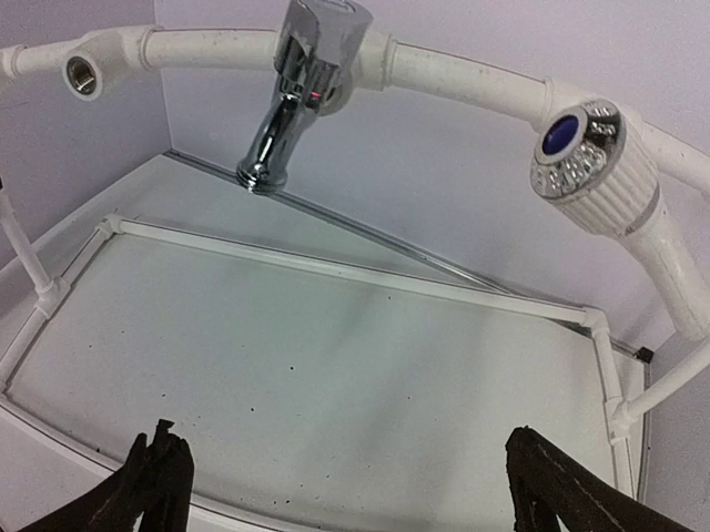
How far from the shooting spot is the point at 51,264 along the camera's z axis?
1.790ft

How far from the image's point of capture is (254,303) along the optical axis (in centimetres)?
54.4

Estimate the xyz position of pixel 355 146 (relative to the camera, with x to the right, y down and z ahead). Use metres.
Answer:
(0.014, -0.202, 0.624)

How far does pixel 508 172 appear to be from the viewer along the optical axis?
1.711 feet

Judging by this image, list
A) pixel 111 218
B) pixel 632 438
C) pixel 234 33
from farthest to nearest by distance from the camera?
pixel 111 218, pixel 632 438, pixel 234 33

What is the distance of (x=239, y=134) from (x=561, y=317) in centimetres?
69.7

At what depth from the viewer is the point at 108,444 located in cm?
36.8

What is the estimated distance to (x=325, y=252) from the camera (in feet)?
2.084

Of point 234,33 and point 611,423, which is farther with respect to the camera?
point 611,423

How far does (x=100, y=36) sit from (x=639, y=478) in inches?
30.08

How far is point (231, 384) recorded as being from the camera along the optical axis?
452mm

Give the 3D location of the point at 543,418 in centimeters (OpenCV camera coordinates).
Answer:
(27.0, 20.9, 45.2)

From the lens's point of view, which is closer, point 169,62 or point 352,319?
point 169,62

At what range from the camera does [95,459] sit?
350mm

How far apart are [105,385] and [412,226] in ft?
1.808

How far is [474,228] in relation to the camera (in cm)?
61.0

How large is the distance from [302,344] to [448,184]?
0.333 meters
